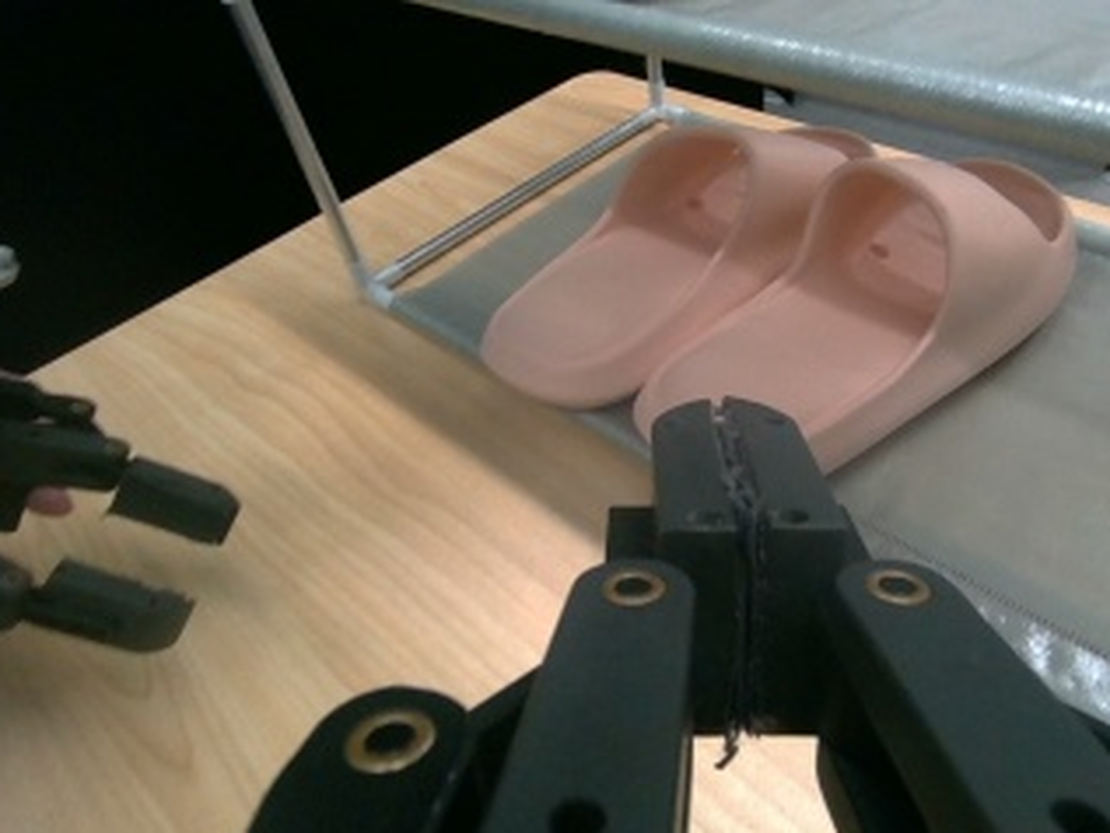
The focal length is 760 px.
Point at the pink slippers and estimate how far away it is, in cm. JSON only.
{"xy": [789, 264], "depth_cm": 37.7}
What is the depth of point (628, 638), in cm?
6.5
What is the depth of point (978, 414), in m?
0.331
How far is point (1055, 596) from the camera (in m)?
0.270
